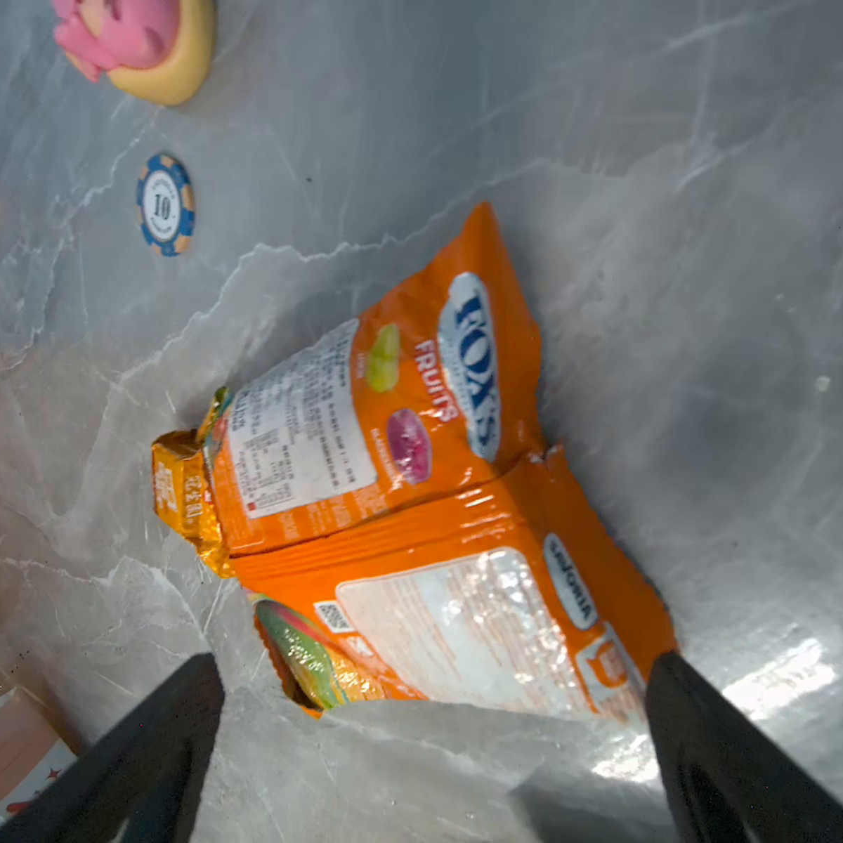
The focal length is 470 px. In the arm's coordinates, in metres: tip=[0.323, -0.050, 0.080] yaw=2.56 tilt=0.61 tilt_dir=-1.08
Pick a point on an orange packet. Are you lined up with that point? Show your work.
Orange packet: pixel (415, 511)
Spot straight below the gripper: (491, 597)
Gap right in the picture ≈ -0.022 m
Gap up in the picture ≈ 0.018 m
Picture right, in the arm's axes = (cos(yaw), sin(yaw)) = (cos(2.56), sin(2.56)) = (-0.836, 0.549)
Picture up, in the arm's axes = (-sin(yaw), cos(yaw)) = (-0.549, -0.836)
Move = gap right × picture right + gap up × picture up = -0.022 × (-0.836, 0.549) + 0.018 × (-0.549, -0.836) = (0.009, -0.027) m
Goal = tip + move = (0.323, -0.050) + (0.009, -0.027) = (0.332, -0.077) m
Length of the move = √(0.009² + (-0.027)²) = 0.028 m
Lined up (within 0.02 m)? 0.028 ≥ 0.02, so no
